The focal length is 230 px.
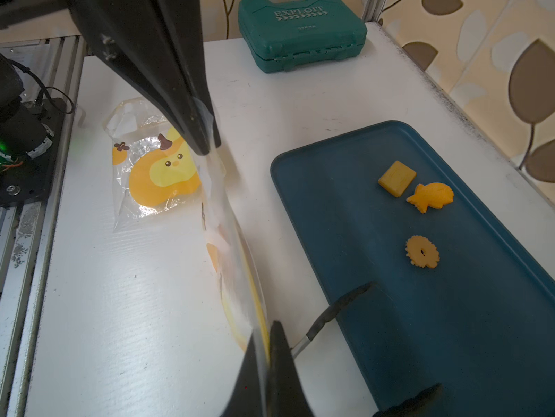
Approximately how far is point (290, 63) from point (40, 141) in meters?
0.454

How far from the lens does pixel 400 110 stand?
45.6 cm

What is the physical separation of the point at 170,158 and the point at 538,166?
1.915ft

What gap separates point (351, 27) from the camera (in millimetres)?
494

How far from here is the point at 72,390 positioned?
222 mm

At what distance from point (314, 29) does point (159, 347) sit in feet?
1.873

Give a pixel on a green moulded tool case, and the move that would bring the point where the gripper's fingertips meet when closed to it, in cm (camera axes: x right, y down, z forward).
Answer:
[300, 35], offset (5.0, -36.9, 36.6)

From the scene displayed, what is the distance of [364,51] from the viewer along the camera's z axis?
0.546 metres

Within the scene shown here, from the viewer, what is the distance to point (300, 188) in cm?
34.8

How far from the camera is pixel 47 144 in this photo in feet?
1.103

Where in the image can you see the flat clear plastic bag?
(160, 173)

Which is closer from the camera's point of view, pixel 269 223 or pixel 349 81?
pixel 269 223

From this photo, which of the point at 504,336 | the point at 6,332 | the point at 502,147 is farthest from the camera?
the point at 502,147

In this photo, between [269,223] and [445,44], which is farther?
[445,44]

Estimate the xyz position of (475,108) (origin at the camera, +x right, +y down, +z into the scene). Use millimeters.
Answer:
(382, -181, 473)

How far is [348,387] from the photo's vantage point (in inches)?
9.64

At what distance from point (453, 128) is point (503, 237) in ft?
0.670

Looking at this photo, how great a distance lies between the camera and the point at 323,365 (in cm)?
25.2

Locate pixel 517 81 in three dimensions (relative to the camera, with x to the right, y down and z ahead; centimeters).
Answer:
(39.7, -19.7, 40.7)
